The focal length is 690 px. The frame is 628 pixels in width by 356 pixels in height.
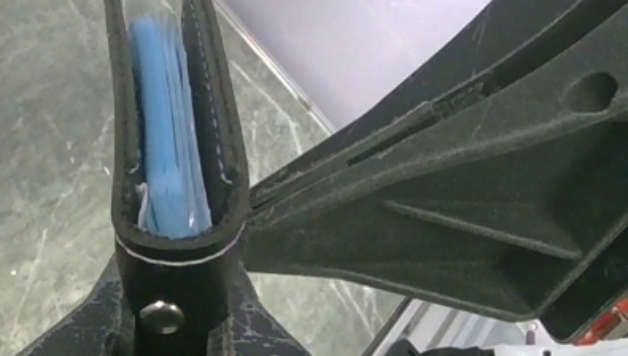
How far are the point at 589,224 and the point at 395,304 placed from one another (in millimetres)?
566

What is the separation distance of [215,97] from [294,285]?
55.3 centimetres

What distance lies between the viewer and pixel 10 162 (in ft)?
1.752

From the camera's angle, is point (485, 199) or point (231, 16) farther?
point (231, 16)

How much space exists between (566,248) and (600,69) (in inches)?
1.79

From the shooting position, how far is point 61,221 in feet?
1.761

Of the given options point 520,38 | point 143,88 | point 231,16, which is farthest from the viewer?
point 231,16

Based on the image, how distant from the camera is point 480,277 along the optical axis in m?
0.176

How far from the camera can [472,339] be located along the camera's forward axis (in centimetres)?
75.6

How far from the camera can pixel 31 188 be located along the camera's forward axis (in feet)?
1.753

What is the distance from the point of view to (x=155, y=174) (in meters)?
0.097

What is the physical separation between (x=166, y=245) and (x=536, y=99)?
0.277 feet

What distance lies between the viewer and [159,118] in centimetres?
10.5

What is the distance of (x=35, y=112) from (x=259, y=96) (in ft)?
0.838

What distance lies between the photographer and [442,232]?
166 mm

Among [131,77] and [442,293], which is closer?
[131,77]

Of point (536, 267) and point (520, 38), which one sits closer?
point (520, 38)

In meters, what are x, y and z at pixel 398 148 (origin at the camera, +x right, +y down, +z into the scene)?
(0.017, -0.006, 0.146)

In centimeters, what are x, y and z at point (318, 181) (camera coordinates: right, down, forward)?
(0.0, 0.1, 14.8)

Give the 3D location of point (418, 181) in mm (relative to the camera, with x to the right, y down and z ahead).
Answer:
(22, 1, 151)

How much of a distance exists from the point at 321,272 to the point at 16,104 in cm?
48.3

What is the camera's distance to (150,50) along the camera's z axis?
11.5 cm

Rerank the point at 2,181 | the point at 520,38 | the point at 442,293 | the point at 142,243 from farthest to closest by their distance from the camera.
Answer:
the point at 2,181, the point at 442,293, the point at 520,38, the point at 142,243
